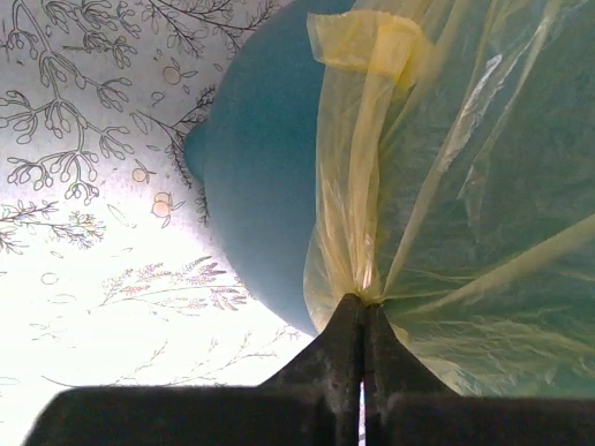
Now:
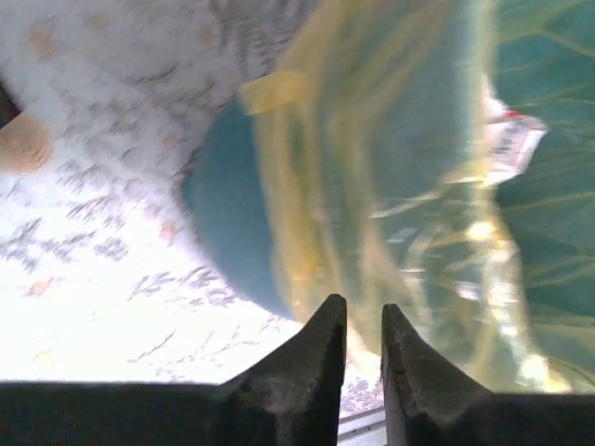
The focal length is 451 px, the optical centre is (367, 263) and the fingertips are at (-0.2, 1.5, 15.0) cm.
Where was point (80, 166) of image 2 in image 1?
[30, 99]
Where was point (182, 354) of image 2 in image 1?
[174, 374]
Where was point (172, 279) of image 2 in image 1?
[165, 273]
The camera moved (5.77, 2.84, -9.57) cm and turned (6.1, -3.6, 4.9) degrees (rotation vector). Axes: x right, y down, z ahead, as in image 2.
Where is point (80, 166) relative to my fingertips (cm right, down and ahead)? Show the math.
Match in image 1: (30, 99)
Lens distortion: small
Without the rotation = (30, 99) rotated by (-6.1, 3.6, -4.9) degrees = (71, 183)
Disparity in y = 183 - 166 = 17 px
Pixels from centre = 183 - 263 = -80 px
Depth = (focal length * move down - pixels from centre * move ahead) / disparity = (451 * 2.84 - (-80) * (-9.57)) / 17 = (1280.84 - 765.6) / 17 = 515.24 / 17 = 30.3 cm
Right of the camera ~ -19.6 cm
Down from the camera ~ -6.6 cm
Offset = (right, down, depth) - fingertips = (-19.6, -6.6, 30.3) - (-0.2, 1.5, 15.0) = (-19.4, -8.1, 15.3) cm
Between the fingers? no
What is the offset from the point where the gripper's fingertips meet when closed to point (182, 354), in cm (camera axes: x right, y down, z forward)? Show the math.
Match in image 1: (174, 374)
Lens distortion: small
Without the rotation = (174, 374) rotated by (-6.1, 3.6, -4.9) degrees = (213, 438)
Disparity in y = 438 - 354 = 84 px
Pixels from centre = 438 - 263 = 175 px
Depth = (focal length * move down - pixels from centre * move ahead) / disparity = (451 * 2.84 - 175 * (-9.57)) / 84 = (1280.84 - (-1674.75)) / 84 = 2955.59 / 84 = 35.2 cm
Right of the camera ~ -14.5 cm
Down from the camera ~ 7.2 cm
Offset = (right, down, depth) - fingertips = (-14.5, 7.2, 35.2) - (-0.2, 1.5, 15.0) = (-14.3, 5.7, 20.2) cm
Between the fingers? no
